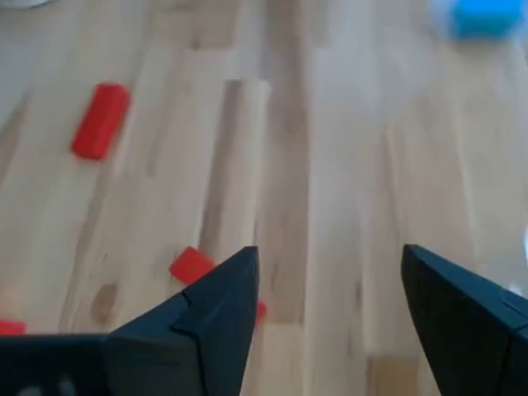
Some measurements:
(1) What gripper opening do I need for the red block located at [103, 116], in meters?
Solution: 0.032 m.
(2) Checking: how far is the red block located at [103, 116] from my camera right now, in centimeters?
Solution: 32.5 cm.
